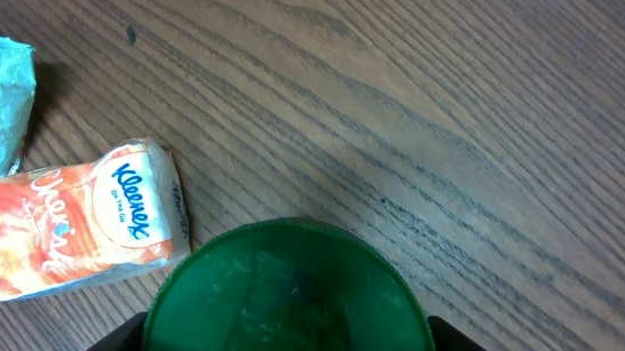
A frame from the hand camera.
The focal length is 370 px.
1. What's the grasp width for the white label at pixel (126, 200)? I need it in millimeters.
About 24 millimeters, judging by the image.
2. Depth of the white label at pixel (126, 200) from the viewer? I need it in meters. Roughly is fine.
Close to 0.14 meters.
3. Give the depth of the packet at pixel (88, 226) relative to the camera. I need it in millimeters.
Close to 140 millimeters.
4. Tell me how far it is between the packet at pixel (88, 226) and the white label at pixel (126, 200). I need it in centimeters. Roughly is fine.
Roughly 2 centimeters.
